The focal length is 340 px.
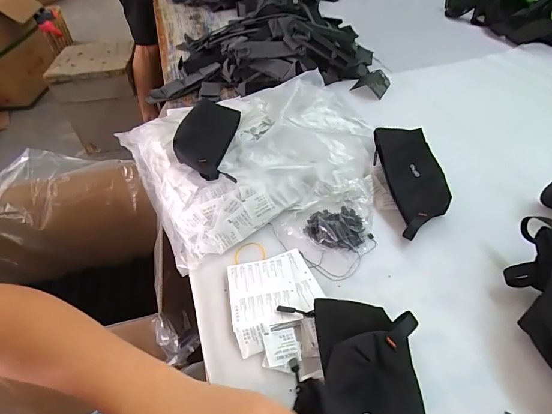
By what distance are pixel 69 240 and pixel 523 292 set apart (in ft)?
3.65

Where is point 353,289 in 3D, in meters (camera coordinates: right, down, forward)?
(0.108, 0.115, 0.471)

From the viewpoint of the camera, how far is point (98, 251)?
42.98 inches

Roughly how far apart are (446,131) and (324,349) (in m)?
0.57

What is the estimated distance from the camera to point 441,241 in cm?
51.7

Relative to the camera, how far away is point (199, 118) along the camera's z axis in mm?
625

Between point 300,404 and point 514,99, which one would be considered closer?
point 300,404

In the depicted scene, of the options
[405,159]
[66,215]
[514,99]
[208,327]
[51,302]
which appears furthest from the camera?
[66,215]

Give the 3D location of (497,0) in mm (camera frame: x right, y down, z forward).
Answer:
(798, -744, 1219)

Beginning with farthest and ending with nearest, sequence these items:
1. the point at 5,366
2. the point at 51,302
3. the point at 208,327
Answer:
the point at 208,327 → the point at 51,302 → the point at 5,366

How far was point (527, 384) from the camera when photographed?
0.38 m

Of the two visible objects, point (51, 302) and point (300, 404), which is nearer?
point (300, 404)

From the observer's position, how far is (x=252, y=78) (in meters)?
0.91

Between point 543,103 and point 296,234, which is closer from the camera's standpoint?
point 296,234

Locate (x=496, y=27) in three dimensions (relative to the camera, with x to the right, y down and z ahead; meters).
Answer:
(0.767, -0.623, 1.175)

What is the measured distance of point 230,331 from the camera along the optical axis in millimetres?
432

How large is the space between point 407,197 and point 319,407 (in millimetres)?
395

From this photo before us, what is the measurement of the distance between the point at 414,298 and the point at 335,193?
0.680 ft

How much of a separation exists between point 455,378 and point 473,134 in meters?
0.55

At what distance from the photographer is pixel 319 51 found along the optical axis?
0.89m

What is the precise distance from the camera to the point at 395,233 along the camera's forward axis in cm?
53.3

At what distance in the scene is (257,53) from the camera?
0.87 meters

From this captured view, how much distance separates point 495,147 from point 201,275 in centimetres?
65.2
